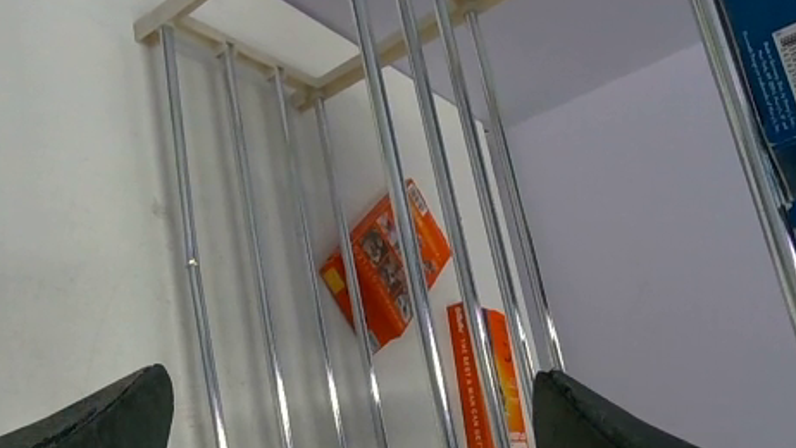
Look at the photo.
Input: With sorted(objs, key=lambda o: o.x), would the blue box @ (781, 19) appear before or after a detection at the image's centre column?
Output: After.
Input: To move the blue box @ (781, 19) to the centre of the picture, should it be slid right or left?
Output: Left.
